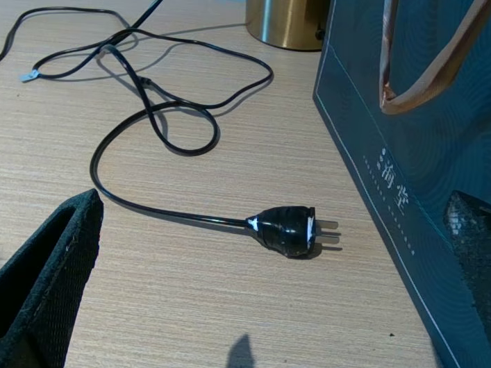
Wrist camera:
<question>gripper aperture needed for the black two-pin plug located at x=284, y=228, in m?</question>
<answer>around 0.032 m</answer>
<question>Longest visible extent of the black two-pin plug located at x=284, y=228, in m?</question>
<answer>around 0.045 m</answer>
